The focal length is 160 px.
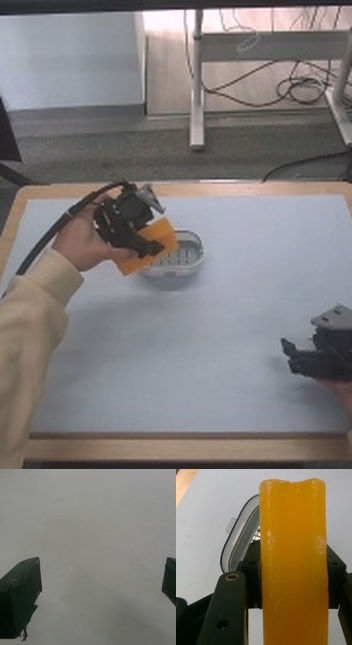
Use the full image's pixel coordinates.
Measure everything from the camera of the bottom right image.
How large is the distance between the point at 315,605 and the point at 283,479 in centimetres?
24.8

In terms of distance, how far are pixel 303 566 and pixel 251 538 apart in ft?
0.516

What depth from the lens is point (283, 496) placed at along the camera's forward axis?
8.0cm

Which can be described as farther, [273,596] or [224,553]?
[224,553]

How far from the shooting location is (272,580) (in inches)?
3.13

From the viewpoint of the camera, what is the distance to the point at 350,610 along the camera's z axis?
72mm

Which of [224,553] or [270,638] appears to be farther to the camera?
[224,553]

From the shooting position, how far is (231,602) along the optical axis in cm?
6.2

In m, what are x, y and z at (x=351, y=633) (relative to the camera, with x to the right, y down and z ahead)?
(0.038, 0.034, 0.067)

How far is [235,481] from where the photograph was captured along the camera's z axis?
0.953 ft

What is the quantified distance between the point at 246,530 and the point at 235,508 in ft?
0.264

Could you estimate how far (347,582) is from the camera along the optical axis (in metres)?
0.073

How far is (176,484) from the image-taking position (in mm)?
347

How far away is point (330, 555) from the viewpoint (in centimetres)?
9.1

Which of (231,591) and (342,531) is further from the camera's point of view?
(342,531)

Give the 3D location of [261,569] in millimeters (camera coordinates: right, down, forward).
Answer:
(-1, 6, 85)

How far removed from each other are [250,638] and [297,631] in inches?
6.84

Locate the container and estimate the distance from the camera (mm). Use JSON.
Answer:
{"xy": [239, 541], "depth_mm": 215}
